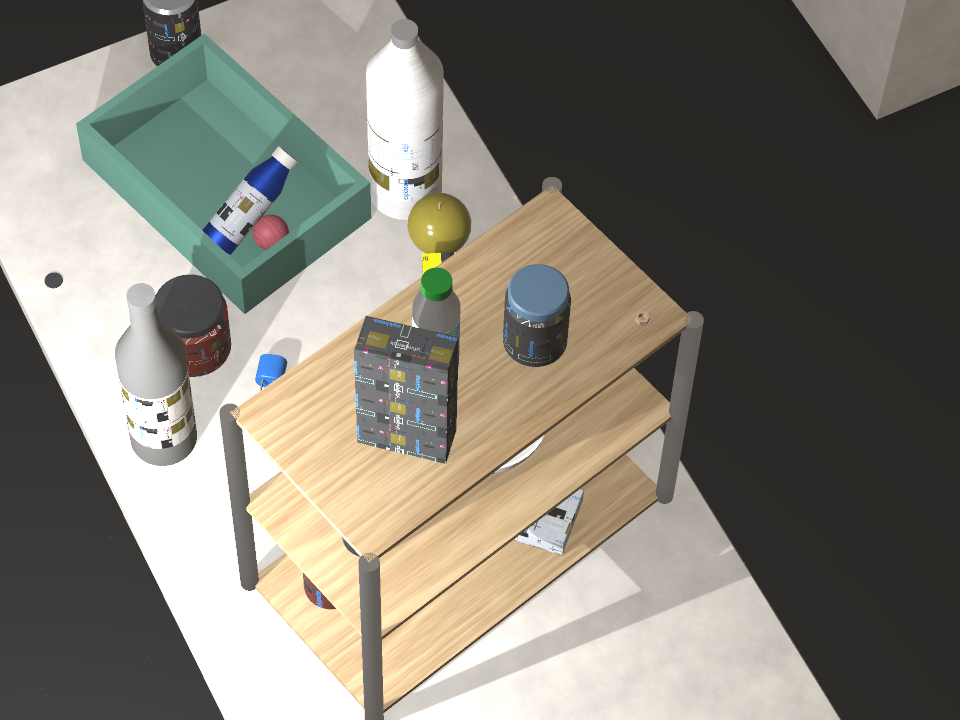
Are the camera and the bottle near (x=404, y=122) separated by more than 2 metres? yes
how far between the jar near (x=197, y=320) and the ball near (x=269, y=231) 0.18 metres
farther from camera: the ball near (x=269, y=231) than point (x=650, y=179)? no
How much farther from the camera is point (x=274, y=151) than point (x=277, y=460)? 0.53 metres
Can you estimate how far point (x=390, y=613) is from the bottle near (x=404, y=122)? 0.61 metres
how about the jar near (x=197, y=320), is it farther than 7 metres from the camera no
